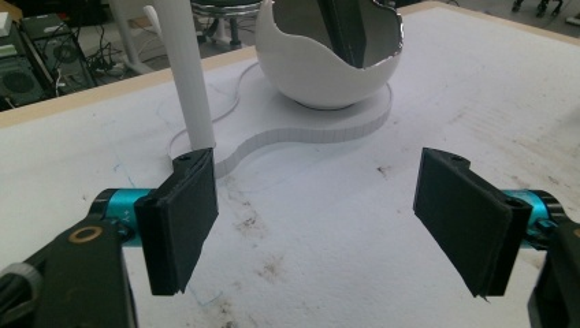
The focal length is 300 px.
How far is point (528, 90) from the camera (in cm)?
36.5
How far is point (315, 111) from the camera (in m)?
0.288
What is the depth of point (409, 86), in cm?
35.9
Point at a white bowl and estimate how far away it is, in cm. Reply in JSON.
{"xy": [308, 73], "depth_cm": 23.8}
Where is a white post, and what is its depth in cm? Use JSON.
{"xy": [200, 131], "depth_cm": 23.0}
